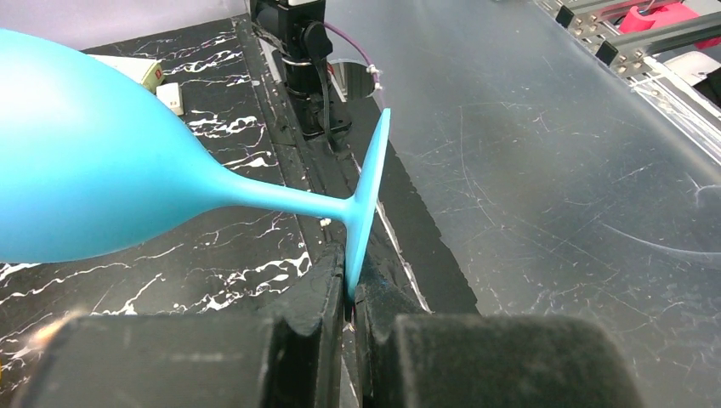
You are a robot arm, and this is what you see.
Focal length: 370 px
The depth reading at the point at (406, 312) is 8 cm.
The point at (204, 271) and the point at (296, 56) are 28 cm apart.
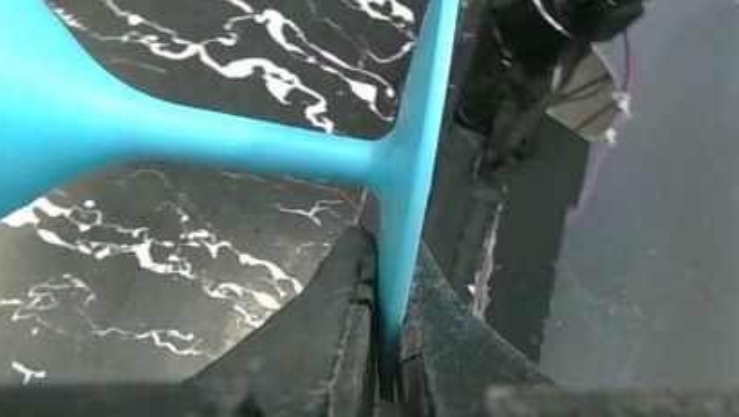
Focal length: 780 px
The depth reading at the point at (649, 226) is 61 cm.
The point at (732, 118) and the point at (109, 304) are 57 cm apart.
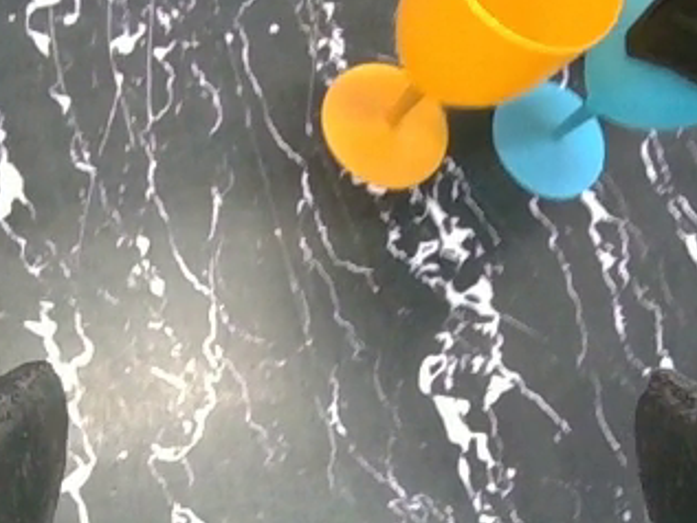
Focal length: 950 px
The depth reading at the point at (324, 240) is 50 cm.
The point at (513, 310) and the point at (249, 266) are 15 cm apart.
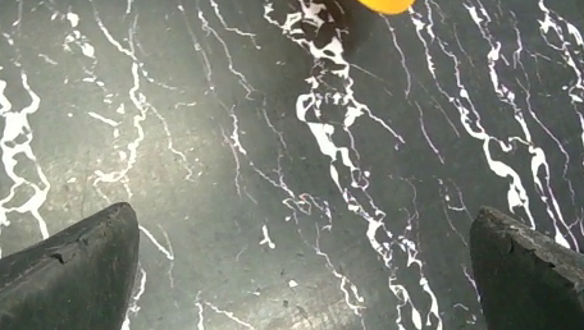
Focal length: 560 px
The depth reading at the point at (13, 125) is 32 cm.
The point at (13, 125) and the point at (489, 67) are 37 cm apart.
